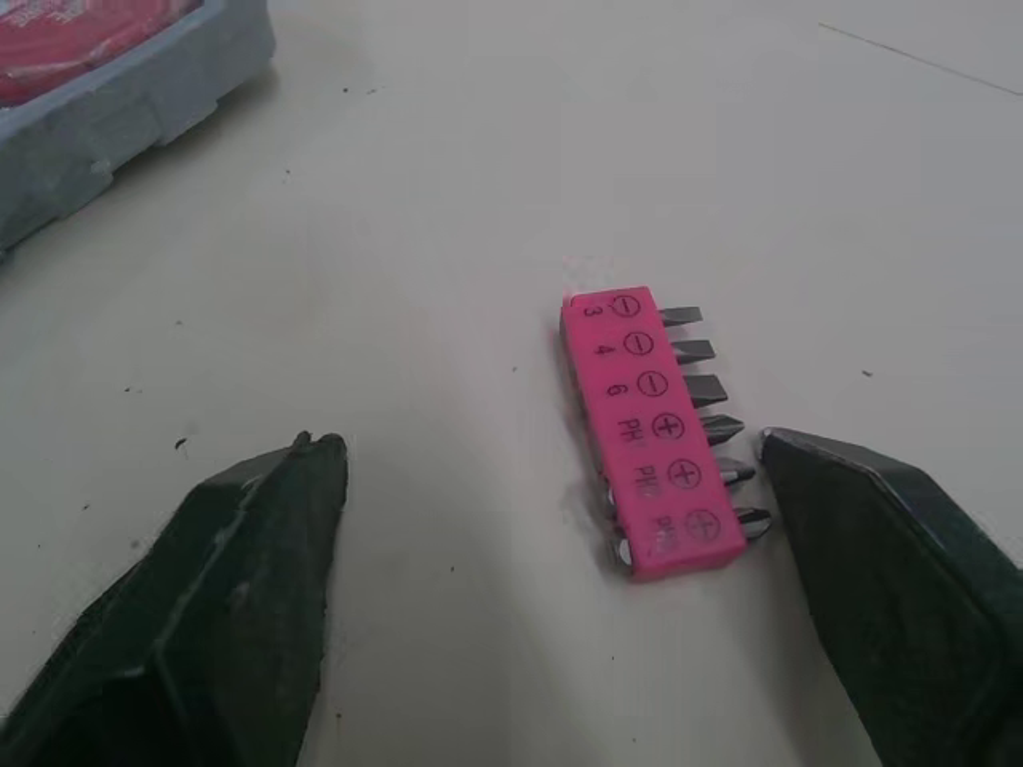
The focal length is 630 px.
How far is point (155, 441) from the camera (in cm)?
10.3
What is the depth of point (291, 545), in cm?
7.4
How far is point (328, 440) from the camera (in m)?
0.099
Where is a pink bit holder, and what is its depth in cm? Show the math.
Pixel: (654, 427)
Edges: (607, 292), (693, 569)
Span in the image = √((693 − 607)² + (569 − 292)²) = 290 px
True span ≈ 4.6 cm
Depth = focal length × true span / span in the image = 630 × 4.6 / 290 = 10.0 cm
